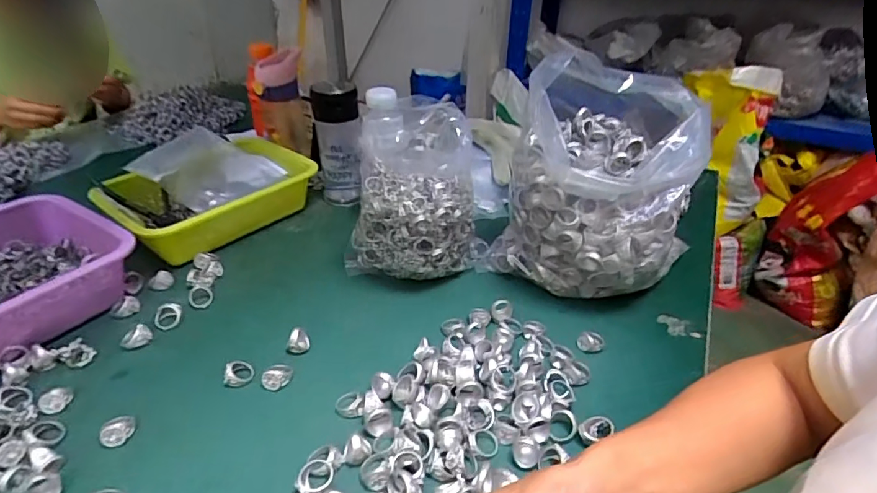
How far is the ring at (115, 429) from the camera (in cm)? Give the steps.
Edges: (99, 431), (135, 431)
Real size ≈ 3.2 cm
Size in pixels = 135 − 99 = 36 px
Focal length ≈ 490 px
Distance = focal length × real size / size in pixels = 490 × 3.2 / 36 = 43.6 cm
